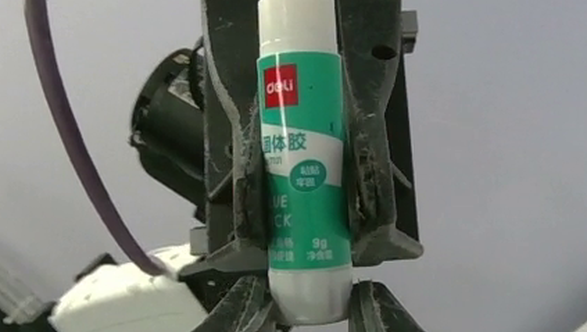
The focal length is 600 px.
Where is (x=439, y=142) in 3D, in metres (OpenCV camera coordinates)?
(0.179, -0.028, 0.732)

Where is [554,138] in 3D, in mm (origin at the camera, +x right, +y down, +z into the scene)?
(309, -33, 701)

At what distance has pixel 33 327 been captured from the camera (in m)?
0.469

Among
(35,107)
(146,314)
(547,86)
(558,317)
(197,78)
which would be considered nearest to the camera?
(197,78)

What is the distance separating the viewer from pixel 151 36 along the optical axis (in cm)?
75.3

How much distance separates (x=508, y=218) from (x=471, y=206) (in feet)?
0.160

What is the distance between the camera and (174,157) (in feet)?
1.018

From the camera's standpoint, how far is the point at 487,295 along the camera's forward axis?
759mm

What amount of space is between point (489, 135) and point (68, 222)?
570 mm

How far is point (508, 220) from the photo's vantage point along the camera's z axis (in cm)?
73.3

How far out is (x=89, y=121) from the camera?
2.617 feet

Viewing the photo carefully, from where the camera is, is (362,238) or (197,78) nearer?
(362,238)

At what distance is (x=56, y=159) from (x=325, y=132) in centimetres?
76.3

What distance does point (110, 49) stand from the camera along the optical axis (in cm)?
77.0

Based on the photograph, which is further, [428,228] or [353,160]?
[428,228]

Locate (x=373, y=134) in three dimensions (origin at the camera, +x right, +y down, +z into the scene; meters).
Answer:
(0.019, -0.007, 0.138)

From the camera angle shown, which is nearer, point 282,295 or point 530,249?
point 282,295

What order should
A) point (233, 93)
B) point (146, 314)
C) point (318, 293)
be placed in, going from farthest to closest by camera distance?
point (146, 314) > point (233, 93) > point (318, 293)

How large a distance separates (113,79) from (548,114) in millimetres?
532

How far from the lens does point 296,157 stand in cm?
12.9

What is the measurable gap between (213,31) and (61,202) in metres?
0.704

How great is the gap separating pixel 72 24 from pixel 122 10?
0.070 m

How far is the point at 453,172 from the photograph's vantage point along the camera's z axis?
736 millimetres
